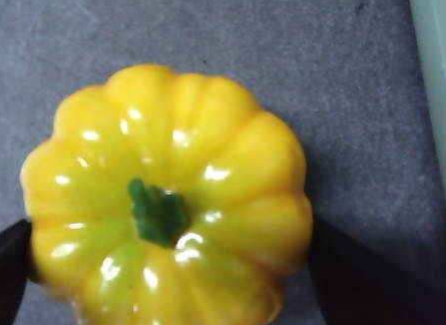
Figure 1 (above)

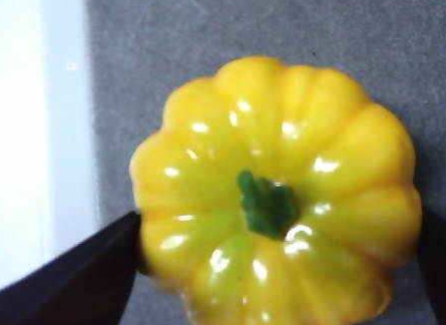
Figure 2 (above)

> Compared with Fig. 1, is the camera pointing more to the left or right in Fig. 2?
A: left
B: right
A
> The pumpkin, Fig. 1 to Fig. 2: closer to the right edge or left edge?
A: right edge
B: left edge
A
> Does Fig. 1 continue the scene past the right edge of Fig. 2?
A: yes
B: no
A
